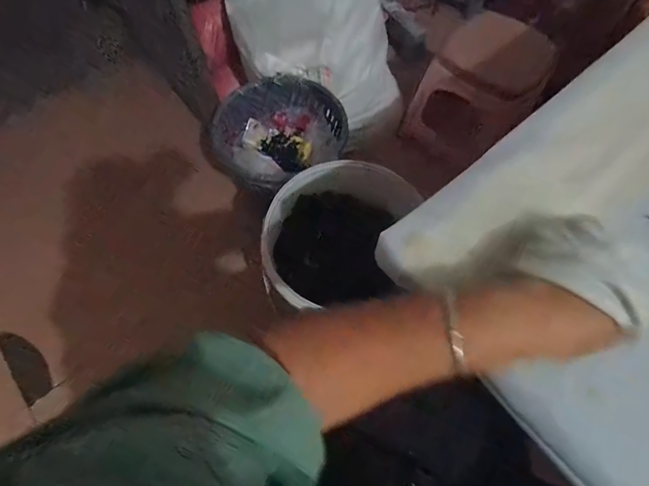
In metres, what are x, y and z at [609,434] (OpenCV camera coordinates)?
(0.204, 0.137, 0.261)

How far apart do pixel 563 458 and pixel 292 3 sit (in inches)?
31.86

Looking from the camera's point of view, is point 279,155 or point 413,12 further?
point 413,12

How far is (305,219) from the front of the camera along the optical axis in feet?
2.380

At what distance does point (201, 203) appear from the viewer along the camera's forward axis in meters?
0.961

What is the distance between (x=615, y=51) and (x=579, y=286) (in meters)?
0.342

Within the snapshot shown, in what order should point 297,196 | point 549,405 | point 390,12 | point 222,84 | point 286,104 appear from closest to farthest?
point 549,405 → point 297,196 → point 286,104 → point 222,84 → point 390,12

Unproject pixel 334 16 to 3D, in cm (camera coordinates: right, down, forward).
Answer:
(2.1, -45.6, 73.5)

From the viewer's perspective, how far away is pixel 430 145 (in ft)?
3.206

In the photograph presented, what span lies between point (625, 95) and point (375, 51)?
583mm

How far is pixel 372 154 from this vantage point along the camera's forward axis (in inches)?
40.70

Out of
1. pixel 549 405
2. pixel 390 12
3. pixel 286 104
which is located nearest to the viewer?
pixel 549 405

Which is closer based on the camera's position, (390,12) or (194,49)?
(194,49)

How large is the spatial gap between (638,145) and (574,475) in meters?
0.322

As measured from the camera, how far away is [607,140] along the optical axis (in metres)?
0.380

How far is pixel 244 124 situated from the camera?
0.836 meters

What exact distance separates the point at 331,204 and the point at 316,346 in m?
0.490

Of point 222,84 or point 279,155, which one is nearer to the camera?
point 279,155

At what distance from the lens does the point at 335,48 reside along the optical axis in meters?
0.772

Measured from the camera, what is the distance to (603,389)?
10.42 inches

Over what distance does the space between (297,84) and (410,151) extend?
15.05 inches

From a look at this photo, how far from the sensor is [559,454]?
26.7 centimetres

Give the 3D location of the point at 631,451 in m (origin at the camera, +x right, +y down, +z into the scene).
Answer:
(0.217, 0.148, 0.258)
